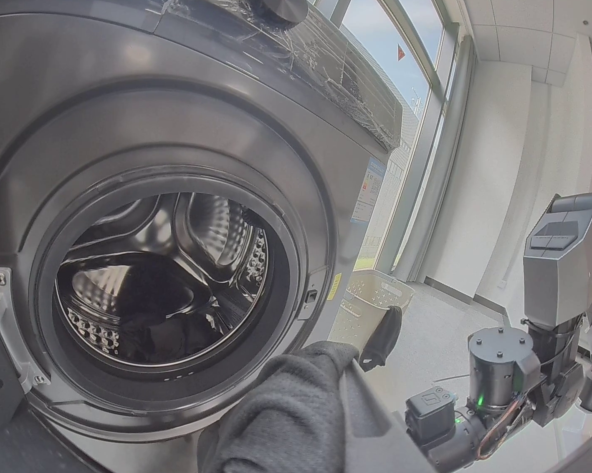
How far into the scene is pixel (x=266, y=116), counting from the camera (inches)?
about 7.6 in

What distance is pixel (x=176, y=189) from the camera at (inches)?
about 6.8 in

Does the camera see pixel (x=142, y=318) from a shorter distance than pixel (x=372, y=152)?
no

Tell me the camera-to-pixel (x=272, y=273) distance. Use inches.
about 13.8 in

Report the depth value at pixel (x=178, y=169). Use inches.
about 6.6 in

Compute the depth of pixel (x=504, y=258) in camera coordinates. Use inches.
about 65.1 in

